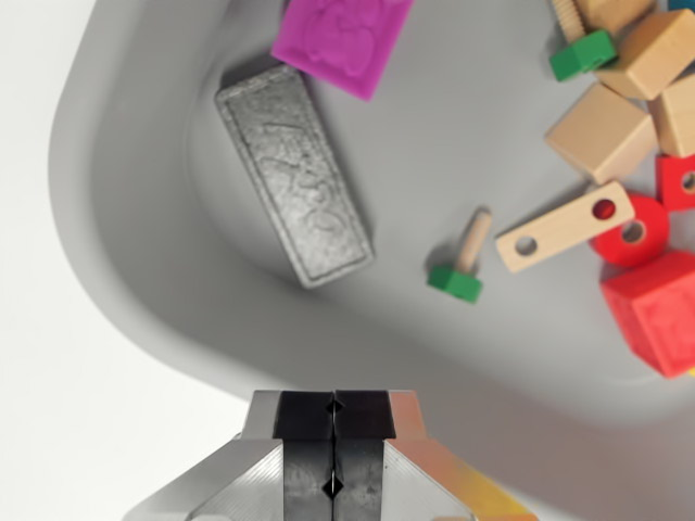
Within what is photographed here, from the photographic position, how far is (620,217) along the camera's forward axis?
0.34m

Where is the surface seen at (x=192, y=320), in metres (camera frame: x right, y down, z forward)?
(-0.080, 0.029, 0.271)

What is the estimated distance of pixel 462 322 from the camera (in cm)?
38.1

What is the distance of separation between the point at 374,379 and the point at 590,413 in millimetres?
193

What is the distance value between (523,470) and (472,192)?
0.553ft

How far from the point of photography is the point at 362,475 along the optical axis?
10.2cm

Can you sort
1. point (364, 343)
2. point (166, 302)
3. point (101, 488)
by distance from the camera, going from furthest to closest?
point (101, 488) > point (364, 343) > point (166, 302)

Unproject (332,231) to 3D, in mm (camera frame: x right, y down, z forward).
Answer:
(-14, -18, 331)

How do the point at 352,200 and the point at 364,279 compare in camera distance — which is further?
the point at 364,279

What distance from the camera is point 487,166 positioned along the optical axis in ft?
1.14

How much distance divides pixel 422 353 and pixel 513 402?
0.07m

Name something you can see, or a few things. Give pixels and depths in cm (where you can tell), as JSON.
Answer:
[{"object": "green-headed peg", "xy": [463, 266], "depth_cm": 35.2}, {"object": "red ring", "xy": [635, 230]}, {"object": "grey embossed bar", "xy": [292, 174], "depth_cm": 31.8}, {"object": "magenta block", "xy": [342, 38], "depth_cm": 27.2}, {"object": "red cube", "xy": [658, 315], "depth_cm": 34.0}, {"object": "grey bin", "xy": [130, 261], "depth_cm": 25.8}]

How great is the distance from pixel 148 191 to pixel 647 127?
0.28 meters

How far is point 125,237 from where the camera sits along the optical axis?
0.26m

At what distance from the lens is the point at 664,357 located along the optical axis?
1.148 ft

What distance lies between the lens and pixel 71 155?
0.23 m

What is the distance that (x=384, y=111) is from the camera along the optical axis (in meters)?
0.34

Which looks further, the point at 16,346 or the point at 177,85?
the point at 16,346
